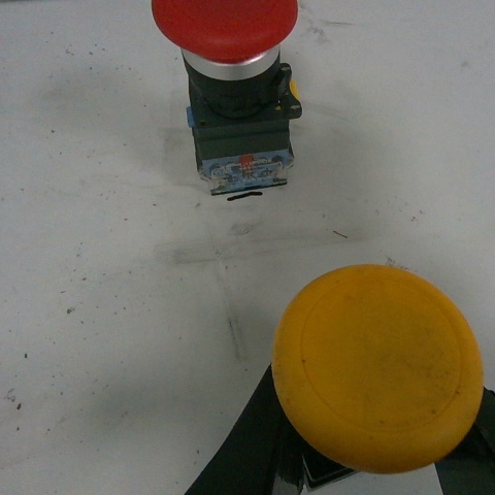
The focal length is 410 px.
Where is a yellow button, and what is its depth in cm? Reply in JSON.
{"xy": [376, 360], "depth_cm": 6.8}
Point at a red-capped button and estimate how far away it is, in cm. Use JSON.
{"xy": [228, 31], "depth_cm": 10.6}
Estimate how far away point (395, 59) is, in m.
0.208
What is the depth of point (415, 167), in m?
0.182
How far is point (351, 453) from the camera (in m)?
0.062
